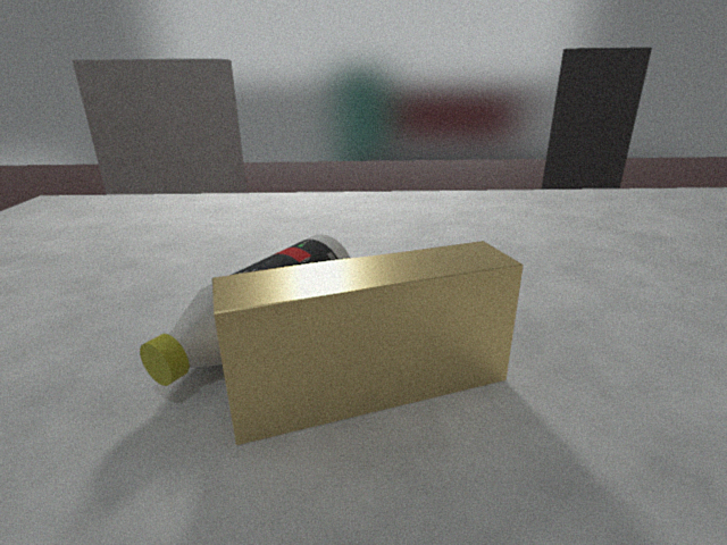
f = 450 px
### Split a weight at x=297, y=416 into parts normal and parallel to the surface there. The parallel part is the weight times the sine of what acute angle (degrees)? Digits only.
90

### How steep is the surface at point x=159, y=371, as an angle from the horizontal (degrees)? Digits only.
90

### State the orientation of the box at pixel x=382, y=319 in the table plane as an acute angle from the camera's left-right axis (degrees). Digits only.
18

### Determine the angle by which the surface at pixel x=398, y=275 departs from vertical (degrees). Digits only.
90

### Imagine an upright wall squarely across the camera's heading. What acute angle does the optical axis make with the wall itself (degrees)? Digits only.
66

